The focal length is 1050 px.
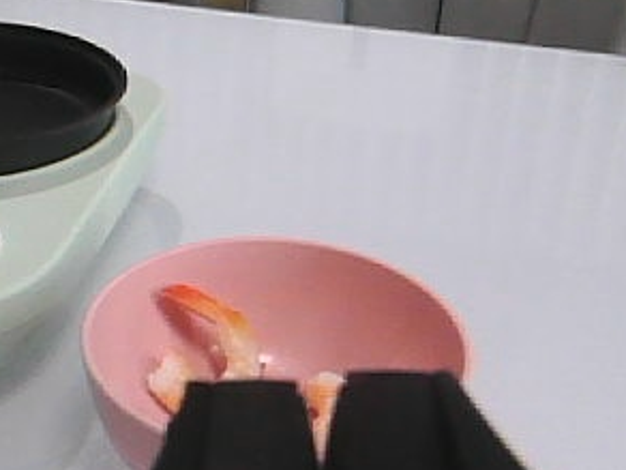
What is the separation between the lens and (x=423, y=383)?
0.107 metres

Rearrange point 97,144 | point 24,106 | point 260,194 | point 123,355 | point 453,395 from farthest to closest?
point 260,194
point 24,106
point 97,144
point 123,355
point 453,395

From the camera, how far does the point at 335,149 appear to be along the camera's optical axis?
2.140ft

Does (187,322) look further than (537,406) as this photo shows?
No

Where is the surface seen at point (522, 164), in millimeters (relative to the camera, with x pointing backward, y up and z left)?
(-660, 44, -131)

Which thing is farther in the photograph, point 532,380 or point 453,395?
point 532,380

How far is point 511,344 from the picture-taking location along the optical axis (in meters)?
0.479

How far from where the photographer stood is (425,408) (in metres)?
0.103

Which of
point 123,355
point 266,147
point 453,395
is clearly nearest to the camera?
point 453,395

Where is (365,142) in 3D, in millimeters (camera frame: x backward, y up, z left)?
(-667, 59, -33)

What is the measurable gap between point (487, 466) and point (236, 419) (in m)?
0.025

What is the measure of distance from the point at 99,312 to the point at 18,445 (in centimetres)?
6.6

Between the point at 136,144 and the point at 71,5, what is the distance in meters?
0.427

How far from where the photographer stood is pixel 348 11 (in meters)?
1.324

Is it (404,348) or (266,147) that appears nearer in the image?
(404,348)

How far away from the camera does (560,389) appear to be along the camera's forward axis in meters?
0.452

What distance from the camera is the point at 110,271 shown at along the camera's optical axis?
1.635 ft

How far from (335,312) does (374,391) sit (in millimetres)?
307

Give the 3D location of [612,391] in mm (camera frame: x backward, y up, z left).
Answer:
(-454, -66, -126)

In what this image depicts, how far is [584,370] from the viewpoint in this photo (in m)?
0.467

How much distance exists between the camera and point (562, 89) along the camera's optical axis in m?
0.795

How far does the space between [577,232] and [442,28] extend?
2.621 ft

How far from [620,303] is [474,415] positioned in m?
0.442
